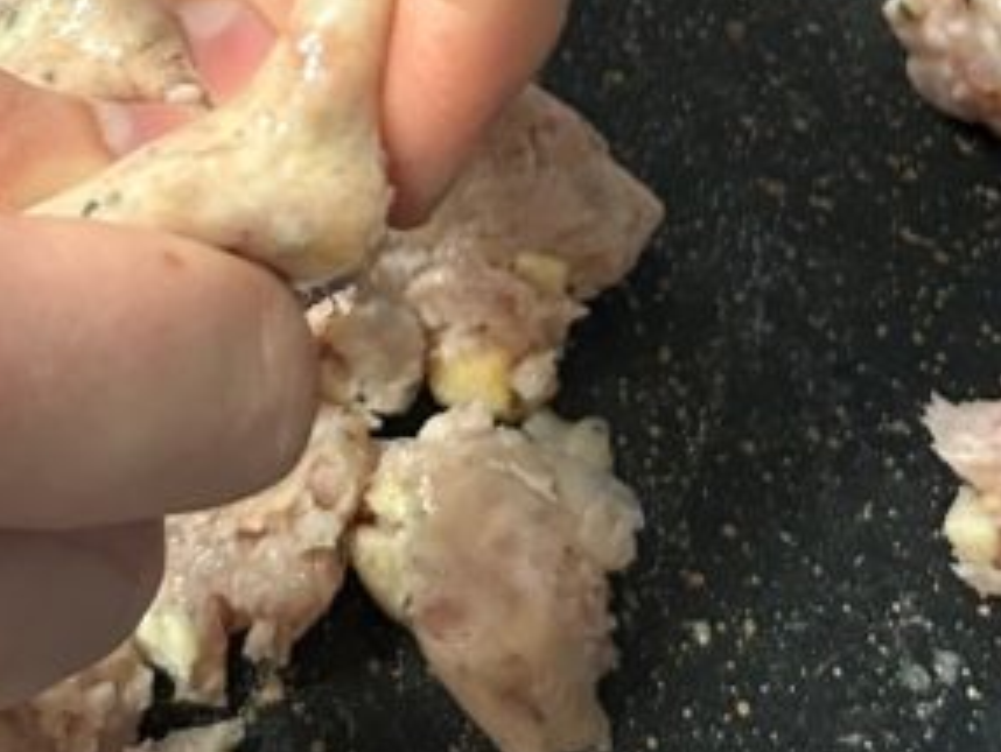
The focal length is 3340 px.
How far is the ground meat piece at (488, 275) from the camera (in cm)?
35.3
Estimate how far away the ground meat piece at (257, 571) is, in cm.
33.8
